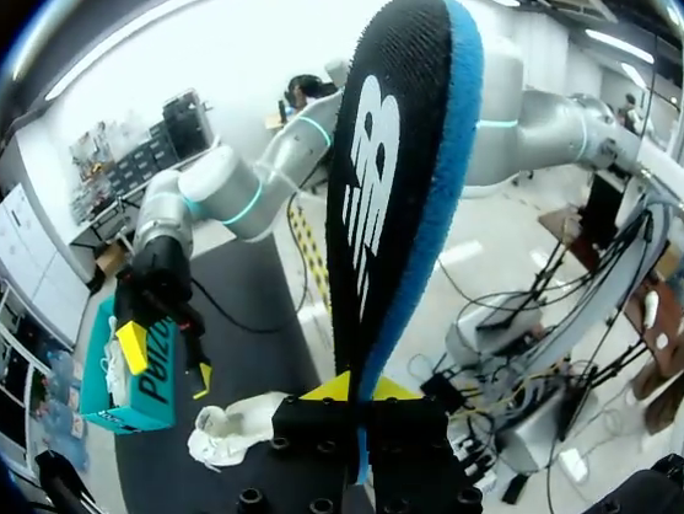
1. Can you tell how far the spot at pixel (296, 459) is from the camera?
From the lens, the spot at pixel (296, 459) is about 5.9 centimeters away.
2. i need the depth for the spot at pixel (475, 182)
The distance from the camera to the spot at pixel (475, 182) comes out to 22.1 centimeters.
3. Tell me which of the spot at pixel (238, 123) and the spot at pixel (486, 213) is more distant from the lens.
Of the spot at pixel (238, 123) and the spot at pixel (486, 213), the more remote from the camera is the spot at pixel (238, 123).
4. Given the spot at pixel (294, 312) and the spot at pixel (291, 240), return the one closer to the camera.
Of the spot at pixel (294, 312) and the spot at pixel (291, 240), the one in front from the camera's view is the spot at pixel (294, 312).
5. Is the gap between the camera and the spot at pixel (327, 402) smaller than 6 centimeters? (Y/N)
N
